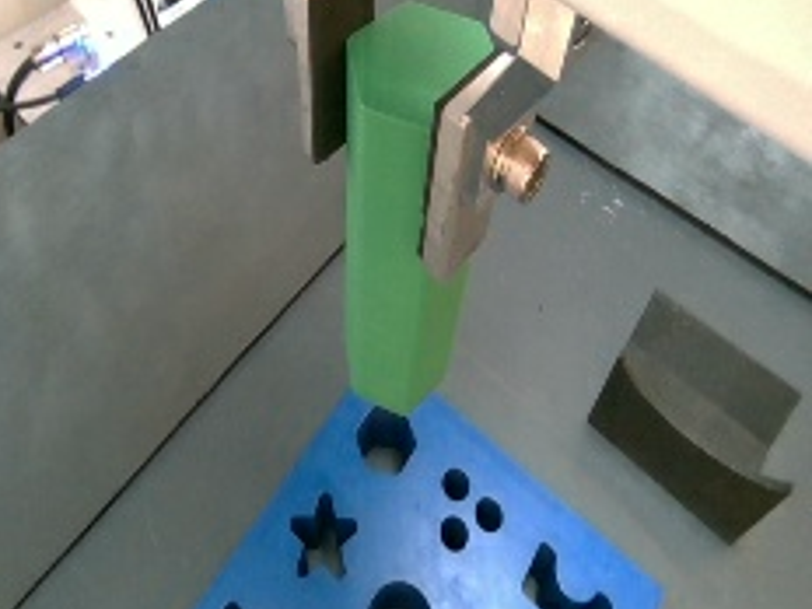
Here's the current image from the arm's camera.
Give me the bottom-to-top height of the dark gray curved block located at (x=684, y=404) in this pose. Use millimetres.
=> 65
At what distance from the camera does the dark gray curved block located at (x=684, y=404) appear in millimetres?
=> 455
